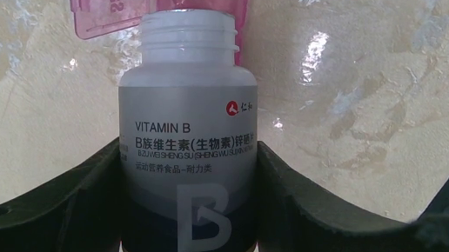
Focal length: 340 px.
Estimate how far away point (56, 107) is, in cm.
20.2
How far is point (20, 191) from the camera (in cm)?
23.8
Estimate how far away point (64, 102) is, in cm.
19.9
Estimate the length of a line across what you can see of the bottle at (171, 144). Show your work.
Physical size ≈ 4.6 cm
Edges: (120, 144), (256, 144)
Apparent size = 256 - 120 = 136 px
